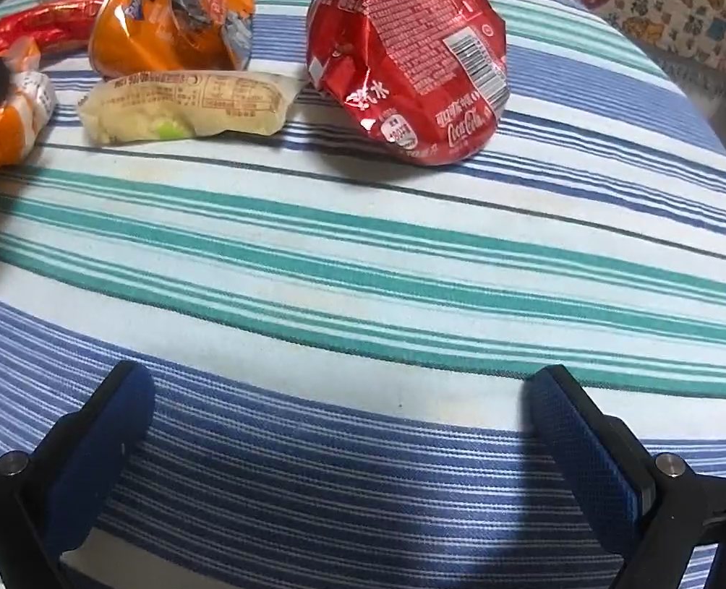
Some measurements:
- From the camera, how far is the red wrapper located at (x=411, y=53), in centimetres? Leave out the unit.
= 13.1
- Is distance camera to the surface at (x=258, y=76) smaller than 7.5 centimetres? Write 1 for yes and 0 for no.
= 0
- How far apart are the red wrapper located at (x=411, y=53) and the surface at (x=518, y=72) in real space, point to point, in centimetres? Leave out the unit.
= 9.1
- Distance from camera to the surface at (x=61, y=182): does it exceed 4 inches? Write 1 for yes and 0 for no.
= 1
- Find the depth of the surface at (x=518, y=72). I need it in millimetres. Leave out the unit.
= 191
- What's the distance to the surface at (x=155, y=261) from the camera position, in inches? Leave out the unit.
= 5.1
